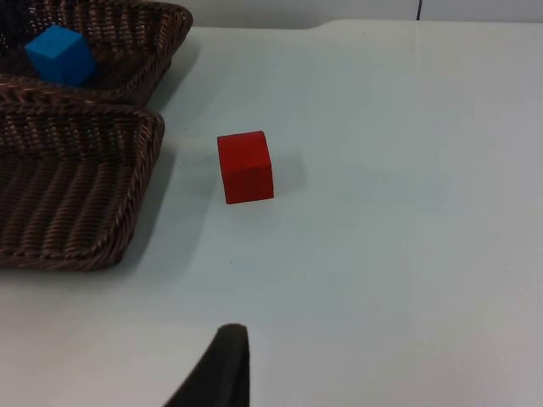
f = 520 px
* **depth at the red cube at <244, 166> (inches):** 19
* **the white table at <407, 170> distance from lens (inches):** 21
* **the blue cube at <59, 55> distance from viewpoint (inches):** 23
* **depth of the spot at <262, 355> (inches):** 16
